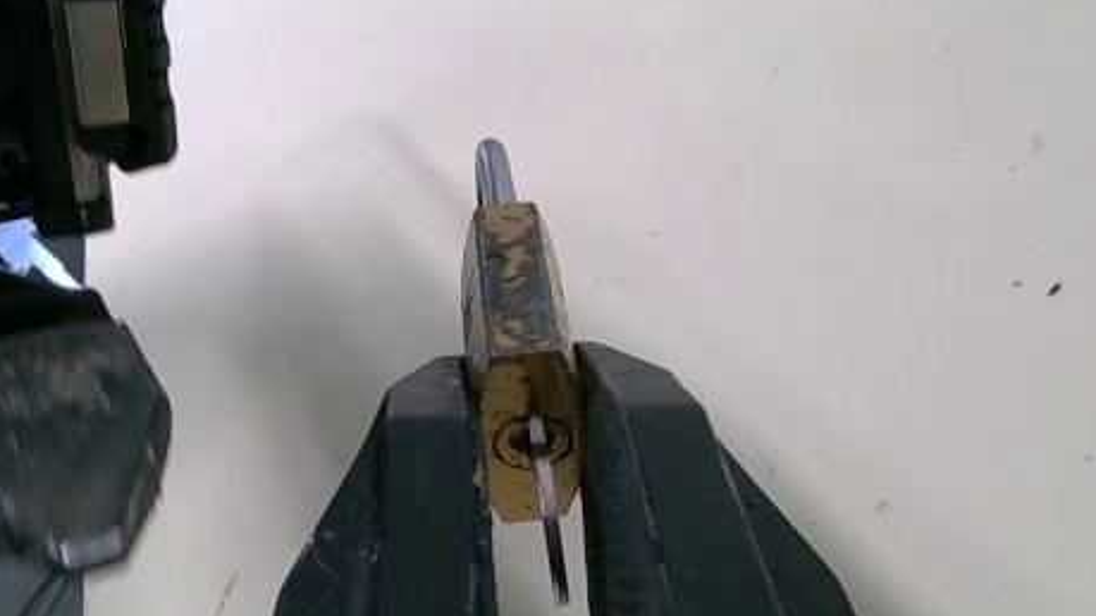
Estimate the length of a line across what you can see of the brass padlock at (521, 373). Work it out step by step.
Physical size ≈ 1.0 cm
Edge pixels: (472, 380), (574, 367)
Apparent size = sqrt((574 - 472)^2 + (380 - 367)^2) = 103 px
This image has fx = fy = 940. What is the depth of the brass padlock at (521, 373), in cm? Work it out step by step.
Distance from the camera = focal length * physical size / apparent size = 940 * 1.0 / 103 = 9.1 cm
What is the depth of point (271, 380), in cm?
26.7
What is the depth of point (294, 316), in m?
0.284
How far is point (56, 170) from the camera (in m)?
0.140
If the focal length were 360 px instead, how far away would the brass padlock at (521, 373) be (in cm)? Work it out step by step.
Distance from the camera = focal length * physical size / apparent size = 360 * 1.0 / 103 = 3.5 cm
